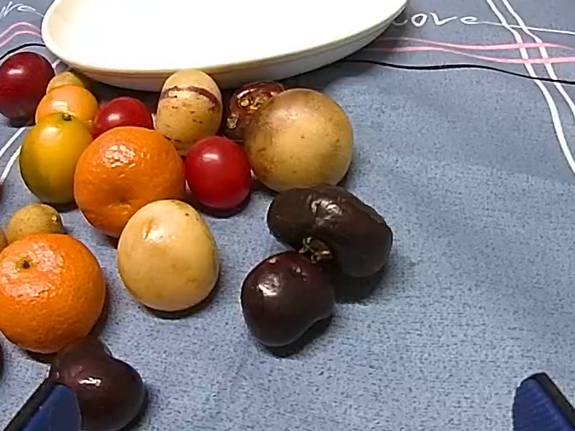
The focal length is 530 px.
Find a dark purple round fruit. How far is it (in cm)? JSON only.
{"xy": [287, 292], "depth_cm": 16.3}
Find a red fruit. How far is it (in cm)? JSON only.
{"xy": [22, 77], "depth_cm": 26.5}
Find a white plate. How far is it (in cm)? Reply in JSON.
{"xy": [240, 8], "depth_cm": 36.0}
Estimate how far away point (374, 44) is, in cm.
31.5
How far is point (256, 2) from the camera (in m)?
0.363
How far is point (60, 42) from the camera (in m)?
0.301
